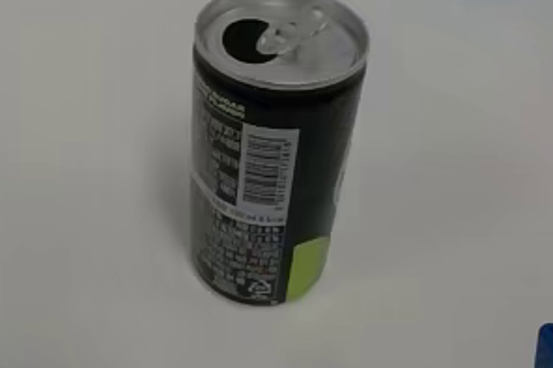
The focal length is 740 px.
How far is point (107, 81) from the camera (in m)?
0.36
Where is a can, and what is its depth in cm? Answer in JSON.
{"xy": [275, 98], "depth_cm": 20.3}
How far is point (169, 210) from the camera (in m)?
0.30
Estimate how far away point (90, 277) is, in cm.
27.5
